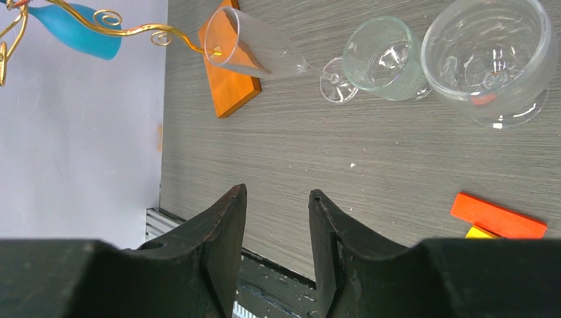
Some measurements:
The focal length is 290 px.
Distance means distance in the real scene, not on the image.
1. Calculate the distance from the spot at pixel (449, 219) to the spot at pixel (26, 69).
around 0.859 meters
2. Please tell me whether the spot at pixel (449, 219) or the spot at pixel (22, 118) is farther from the camera.
the spot at pixel (22, 118)
3. how far away is the spot at pixel (341, 144) from the camera in this shot
around 0.416 meters
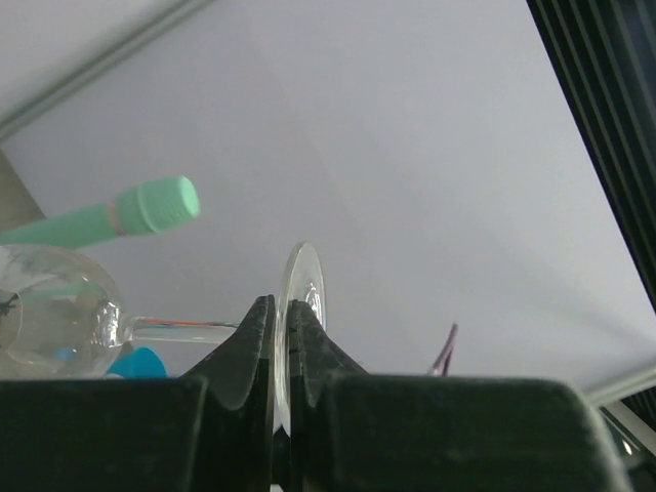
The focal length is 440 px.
4. Calculate the distance from the spot at pixel (197, 298) to the spot at pixel (123, 39).
around 0.488 meters
5. how far away is the spot at pixel (329, 95) from the camera in this shot
around 0.784 meters
